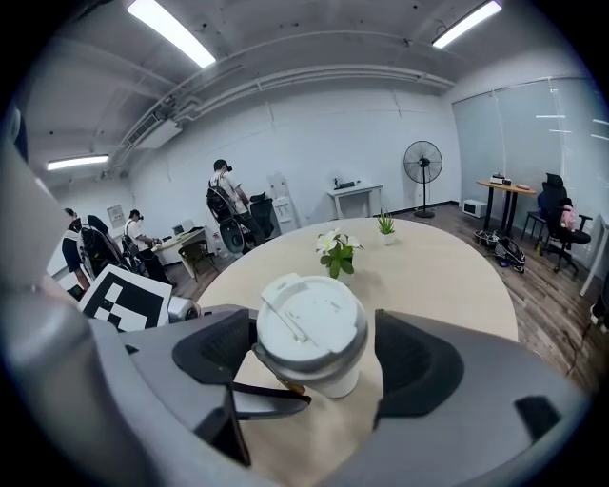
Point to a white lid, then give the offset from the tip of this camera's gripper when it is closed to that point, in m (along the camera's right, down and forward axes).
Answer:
(311, 321), offset (0.009, -0.002, -0.023)

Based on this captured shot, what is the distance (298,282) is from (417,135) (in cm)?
356.2

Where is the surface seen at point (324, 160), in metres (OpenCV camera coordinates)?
(0.279, -1.405, 2.288)

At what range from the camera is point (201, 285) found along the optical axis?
6.508 feet

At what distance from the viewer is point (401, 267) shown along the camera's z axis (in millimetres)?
363

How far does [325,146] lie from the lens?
86.33 inches

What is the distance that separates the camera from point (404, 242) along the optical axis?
0.47 meters

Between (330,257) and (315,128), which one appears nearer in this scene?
(330,257)

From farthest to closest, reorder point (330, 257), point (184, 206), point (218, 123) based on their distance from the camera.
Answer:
point (184, 206)
point (218, 123)
point (330, 257)

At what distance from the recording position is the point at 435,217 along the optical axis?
2172mm

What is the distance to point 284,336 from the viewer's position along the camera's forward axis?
7.5 cm

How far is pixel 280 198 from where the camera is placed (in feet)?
7.87

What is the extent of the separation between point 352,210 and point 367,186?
60.0cm

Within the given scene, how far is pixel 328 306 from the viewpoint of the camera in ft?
0.30

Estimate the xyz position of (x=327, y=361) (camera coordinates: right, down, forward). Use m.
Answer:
(0.011, 0.066, 0.065)

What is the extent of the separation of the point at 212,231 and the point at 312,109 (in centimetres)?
300.9

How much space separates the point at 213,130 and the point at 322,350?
11.054 ft

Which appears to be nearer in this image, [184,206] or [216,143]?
[216,143]
